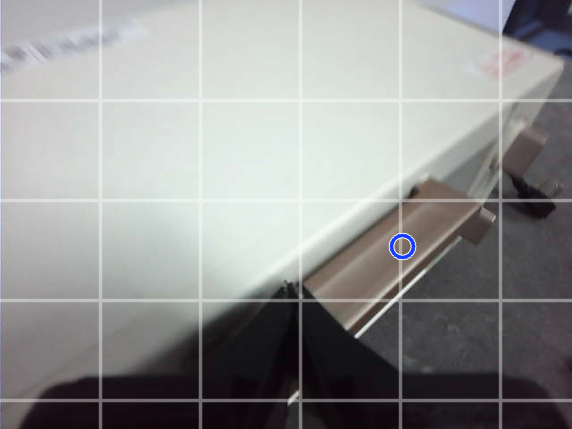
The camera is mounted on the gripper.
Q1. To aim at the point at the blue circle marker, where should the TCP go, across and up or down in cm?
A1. 4.3 cm to the right, 0.2 cm up

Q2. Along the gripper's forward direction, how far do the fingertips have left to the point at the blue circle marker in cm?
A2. Approx. 4.3 cm

